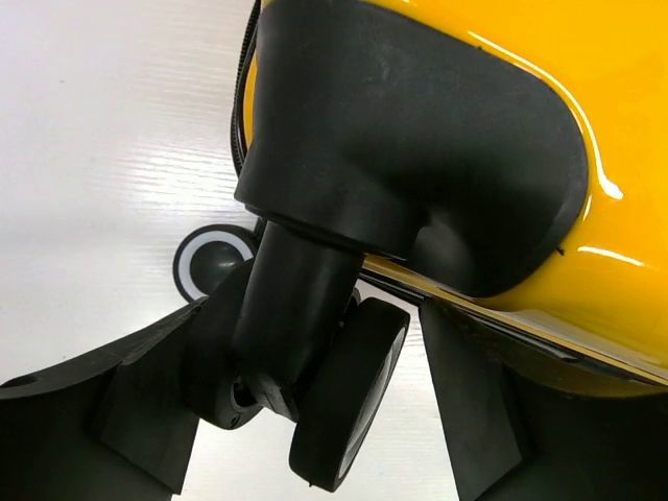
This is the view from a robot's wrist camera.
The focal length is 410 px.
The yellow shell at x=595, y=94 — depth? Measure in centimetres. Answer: 7.6 centimetres.
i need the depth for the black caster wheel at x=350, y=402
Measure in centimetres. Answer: 9.5 centimetres.
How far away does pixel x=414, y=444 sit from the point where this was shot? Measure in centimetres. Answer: 33.0 centimetres.
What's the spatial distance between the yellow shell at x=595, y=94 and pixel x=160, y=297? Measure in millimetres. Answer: 279 millimetres.
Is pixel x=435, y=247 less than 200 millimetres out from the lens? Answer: Yes.
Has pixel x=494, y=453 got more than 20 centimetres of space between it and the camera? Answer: No.
